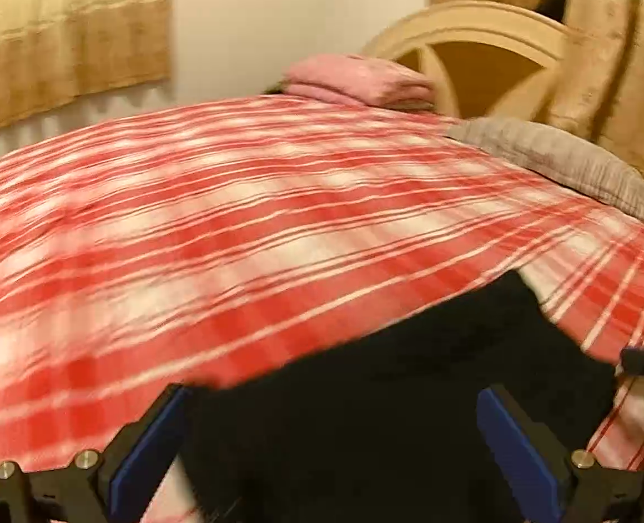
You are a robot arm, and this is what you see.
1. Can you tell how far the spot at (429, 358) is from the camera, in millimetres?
I'd estimate 202 millimetres.
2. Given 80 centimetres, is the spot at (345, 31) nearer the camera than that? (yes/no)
No
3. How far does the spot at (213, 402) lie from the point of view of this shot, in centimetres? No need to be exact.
Roughly 18 centimetres.
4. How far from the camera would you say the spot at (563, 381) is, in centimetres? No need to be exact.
About 20 centimetres from the camera.
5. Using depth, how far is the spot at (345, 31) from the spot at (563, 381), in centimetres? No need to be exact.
I get 220 centimetres.
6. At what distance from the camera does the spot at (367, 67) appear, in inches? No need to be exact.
Looks like 46 inches.
